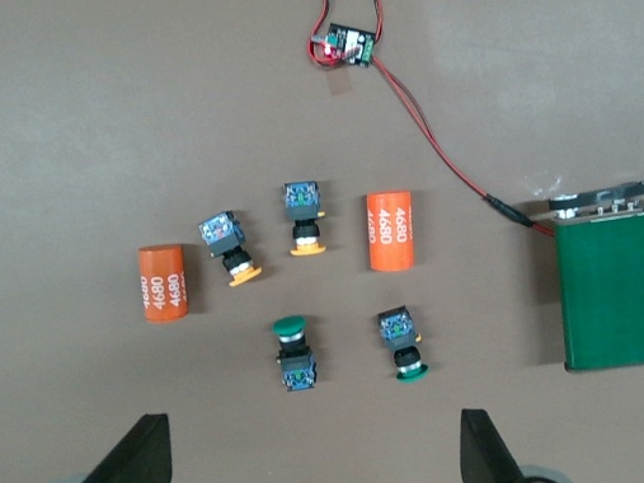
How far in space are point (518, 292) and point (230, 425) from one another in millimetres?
374

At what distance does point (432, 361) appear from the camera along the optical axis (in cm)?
56.4

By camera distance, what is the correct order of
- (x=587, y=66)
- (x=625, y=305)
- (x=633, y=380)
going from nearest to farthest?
(x=625, y=305), (x=587, y=66), (x=633, y=380)

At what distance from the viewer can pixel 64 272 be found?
0.59 m

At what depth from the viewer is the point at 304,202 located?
0.52 meters

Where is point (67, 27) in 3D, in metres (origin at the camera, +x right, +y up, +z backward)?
(-0.272, 0.230, -0.538)

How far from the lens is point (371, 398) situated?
57.8 centimetres

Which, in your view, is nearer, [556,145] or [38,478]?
[556,145]

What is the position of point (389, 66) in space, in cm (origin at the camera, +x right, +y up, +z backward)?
(7.1, 18.4, -51.4)

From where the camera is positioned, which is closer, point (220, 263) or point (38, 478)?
point (220, 263)

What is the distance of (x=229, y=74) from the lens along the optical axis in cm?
53.1

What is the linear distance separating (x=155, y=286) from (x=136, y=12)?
0.959ft

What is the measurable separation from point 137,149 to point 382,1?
0.31m

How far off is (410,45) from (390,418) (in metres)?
0.42

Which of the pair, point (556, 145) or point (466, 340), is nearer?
point (556, 145)

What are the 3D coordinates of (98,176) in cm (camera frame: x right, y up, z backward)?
(-25.0, 7.3, -56.4)

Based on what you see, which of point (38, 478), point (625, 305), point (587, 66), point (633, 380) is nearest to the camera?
point (625, 305)

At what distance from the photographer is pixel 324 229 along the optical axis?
1.811 feet

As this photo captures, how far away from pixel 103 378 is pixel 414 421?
0.38m

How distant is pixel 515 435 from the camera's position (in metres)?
0.57

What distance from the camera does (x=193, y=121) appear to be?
543 mm

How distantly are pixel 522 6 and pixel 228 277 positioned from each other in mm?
430

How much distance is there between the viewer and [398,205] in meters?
0.49
